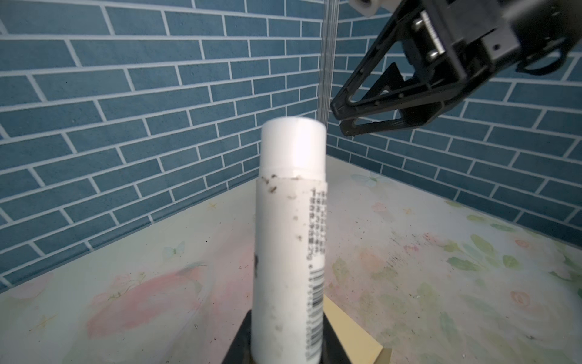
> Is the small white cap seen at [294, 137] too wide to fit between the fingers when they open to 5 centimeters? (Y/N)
N.
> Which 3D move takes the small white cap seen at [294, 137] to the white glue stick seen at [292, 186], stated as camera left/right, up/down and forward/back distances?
Left: 0.1 centimeters, then down: 1.5 centimeters, then back: 0.2 centimeters.
